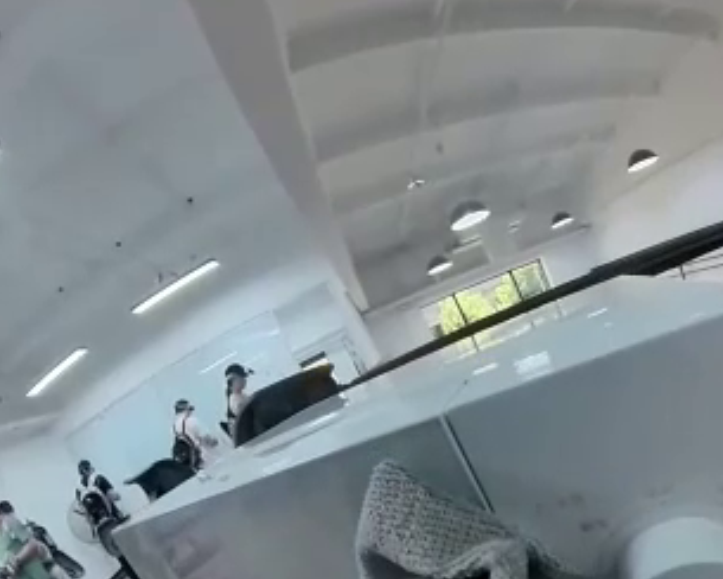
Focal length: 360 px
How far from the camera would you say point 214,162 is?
433.8 cm.
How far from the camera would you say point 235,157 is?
441.6 cm.
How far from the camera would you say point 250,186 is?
491.2 cm.
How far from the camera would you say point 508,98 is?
457.8 cm.
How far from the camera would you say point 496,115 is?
482.9 cm.
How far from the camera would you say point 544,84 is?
434.6 cm.
